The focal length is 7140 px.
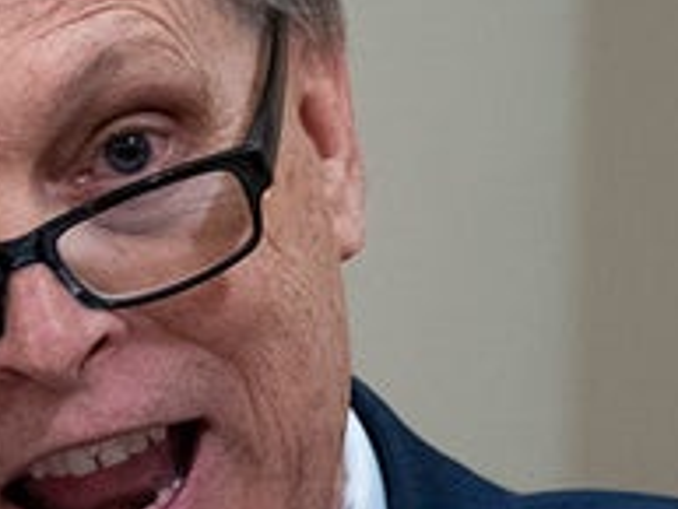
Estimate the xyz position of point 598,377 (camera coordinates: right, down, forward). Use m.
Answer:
(0.30, 0.14, 8.23)

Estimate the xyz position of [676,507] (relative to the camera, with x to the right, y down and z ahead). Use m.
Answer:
(0.28, 0.21, 5.89)

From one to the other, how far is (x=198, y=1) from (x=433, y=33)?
289 cm

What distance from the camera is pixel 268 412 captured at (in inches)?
201

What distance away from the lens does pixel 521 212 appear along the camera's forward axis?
8.22 metres

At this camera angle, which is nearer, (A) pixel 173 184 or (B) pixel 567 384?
(A) pixel 173 184

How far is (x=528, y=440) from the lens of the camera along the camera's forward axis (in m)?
8.23

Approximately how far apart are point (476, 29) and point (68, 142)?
10.3ft

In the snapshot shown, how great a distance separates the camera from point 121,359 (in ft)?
16.3

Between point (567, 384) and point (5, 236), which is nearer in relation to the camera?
point (5, 236)

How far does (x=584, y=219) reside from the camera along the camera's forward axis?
824cm

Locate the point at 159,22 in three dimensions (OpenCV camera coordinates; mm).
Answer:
(-130, -168, 5166)

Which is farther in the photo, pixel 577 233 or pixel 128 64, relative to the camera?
pixel 577 233

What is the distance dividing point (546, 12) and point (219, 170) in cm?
319

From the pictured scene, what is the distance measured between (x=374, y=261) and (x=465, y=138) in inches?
6.9

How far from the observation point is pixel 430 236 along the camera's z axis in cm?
818

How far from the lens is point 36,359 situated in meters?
4.89

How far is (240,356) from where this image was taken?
5058mm

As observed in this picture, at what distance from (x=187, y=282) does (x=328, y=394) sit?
0.31m

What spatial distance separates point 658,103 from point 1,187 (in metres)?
3.23

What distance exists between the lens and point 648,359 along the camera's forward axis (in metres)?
8.19
